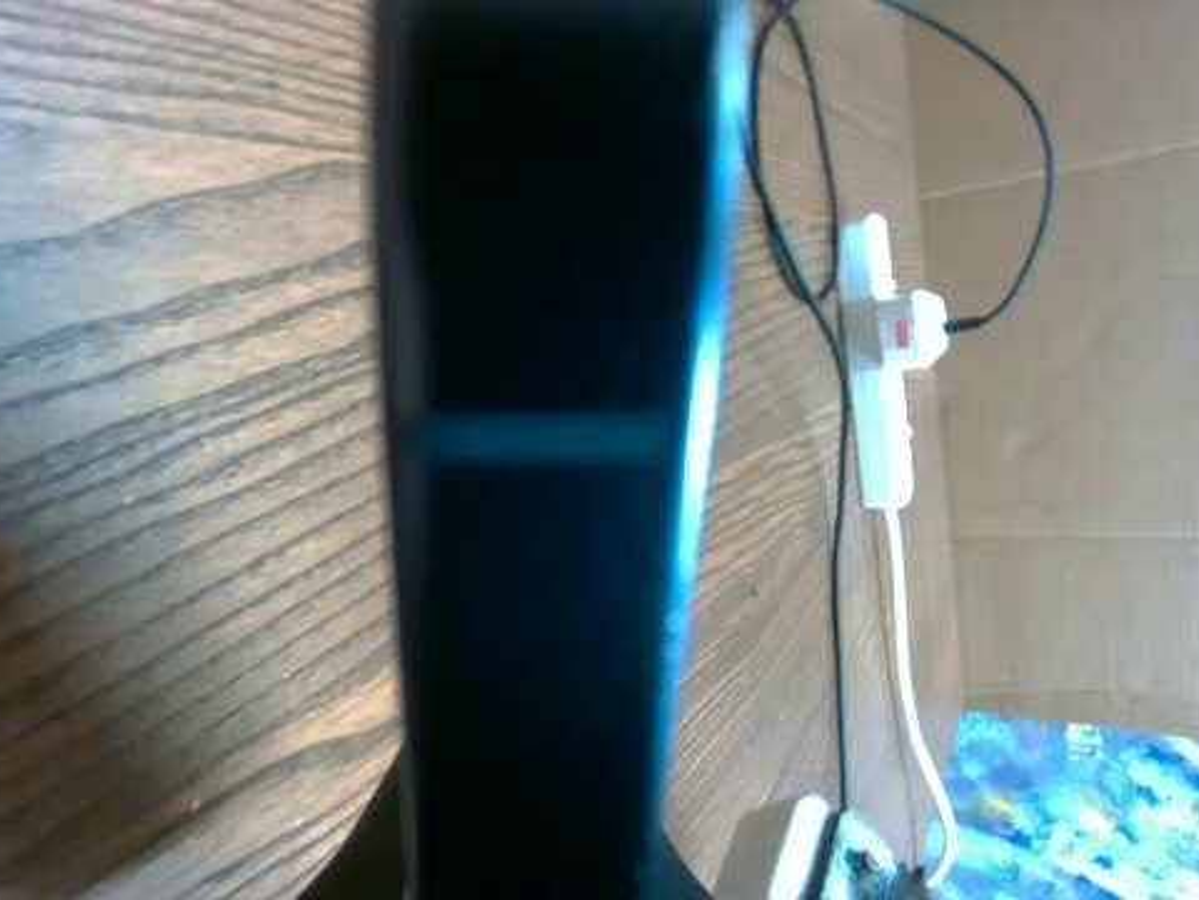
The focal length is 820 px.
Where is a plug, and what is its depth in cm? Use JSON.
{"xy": [895, 326], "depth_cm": 53.9}
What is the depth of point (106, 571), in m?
0.139
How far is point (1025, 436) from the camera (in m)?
0.876
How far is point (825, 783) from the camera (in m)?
0.475
